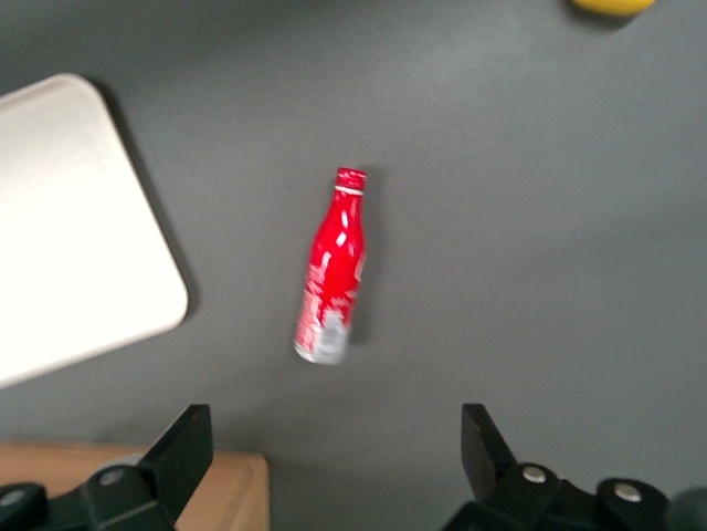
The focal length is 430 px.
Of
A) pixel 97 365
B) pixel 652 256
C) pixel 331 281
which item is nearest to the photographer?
pixel 331 281

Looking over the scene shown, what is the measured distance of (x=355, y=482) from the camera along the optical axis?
0.499 metres

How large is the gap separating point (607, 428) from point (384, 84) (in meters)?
0.447

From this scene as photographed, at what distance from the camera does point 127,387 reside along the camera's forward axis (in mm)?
480

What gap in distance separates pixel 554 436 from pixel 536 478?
45.5cm

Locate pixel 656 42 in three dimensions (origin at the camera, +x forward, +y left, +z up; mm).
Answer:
(397, -281, 210)

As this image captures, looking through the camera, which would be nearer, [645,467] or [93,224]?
[93,224]

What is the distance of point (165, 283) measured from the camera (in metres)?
0.452

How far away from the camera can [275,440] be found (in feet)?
1.608

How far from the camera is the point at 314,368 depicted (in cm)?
47.1

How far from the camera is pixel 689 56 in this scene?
0.399 m

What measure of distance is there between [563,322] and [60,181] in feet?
1.794

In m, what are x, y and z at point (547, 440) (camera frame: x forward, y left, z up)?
(0.483, -0.216, -0.200)

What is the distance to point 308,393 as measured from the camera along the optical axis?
477 millimetres

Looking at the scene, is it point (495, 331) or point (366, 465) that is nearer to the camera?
point (495, 331)

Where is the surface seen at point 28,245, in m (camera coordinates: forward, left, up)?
(0.447, 0.350, 0.022)

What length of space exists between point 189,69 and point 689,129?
49.1 cm

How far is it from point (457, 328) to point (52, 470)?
46.5cm

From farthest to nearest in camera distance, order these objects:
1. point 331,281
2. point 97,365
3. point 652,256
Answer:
point 97,365 > point 652,256 > point 331,281

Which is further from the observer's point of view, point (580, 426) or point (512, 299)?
point (580, 426)

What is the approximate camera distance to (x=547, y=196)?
1.402ft

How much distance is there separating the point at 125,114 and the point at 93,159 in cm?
5.7

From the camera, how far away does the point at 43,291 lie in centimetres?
45.7
